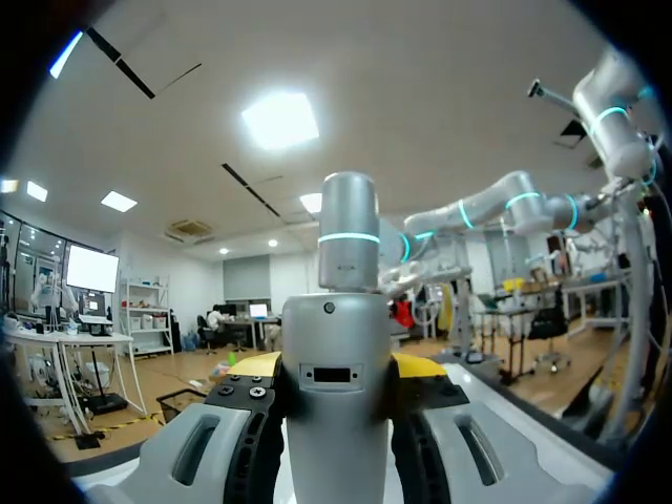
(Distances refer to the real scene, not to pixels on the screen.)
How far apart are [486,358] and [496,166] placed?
2.636 meters

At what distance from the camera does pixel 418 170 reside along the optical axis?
277.1 centimetres

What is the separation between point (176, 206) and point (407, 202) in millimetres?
3914

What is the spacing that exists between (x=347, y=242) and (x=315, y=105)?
188.7 centimetres

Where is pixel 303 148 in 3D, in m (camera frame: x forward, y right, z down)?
(2.204, -0.408, -1.222)

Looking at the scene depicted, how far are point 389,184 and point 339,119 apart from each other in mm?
1503

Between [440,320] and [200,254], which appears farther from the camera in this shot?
[200,254]

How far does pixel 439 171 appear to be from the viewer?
277.2cm

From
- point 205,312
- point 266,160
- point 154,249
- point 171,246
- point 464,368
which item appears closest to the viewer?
point 464,368

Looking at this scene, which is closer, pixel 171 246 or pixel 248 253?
pixel 171 246

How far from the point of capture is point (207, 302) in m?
5.010

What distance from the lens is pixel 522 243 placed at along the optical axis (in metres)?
3.717

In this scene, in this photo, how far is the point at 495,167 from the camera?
2.520m

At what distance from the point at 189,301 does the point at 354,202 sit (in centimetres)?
563.5

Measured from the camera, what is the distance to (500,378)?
5.062 feet

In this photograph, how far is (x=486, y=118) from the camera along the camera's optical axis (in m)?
1.633

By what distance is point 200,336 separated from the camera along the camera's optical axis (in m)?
4.166

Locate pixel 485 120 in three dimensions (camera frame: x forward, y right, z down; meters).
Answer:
(1.671, 1.559, -1.511)

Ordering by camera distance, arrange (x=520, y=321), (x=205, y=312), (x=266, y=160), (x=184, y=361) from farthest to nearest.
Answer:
(x=205, y=312) > (x=184, y=361) > (x=266, y=160) > (x=520, y=321)

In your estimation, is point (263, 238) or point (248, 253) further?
point (248, 253)

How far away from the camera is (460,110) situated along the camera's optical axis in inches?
63.88

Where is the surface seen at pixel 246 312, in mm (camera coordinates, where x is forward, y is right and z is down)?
(5310, -2468, 1365)

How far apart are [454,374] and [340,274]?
48.8 cm
